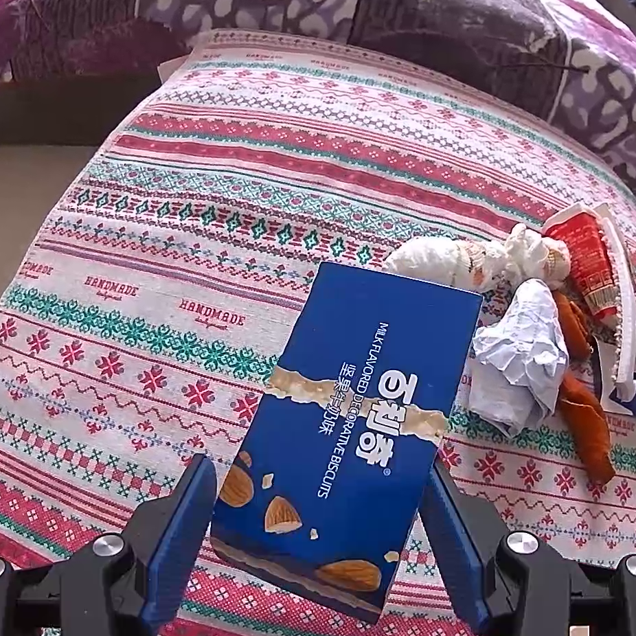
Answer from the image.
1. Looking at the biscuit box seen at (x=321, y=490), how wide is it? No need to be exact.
5 centimetres.
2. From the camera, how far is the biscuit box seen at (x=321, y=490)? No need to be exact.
11 centimetres.
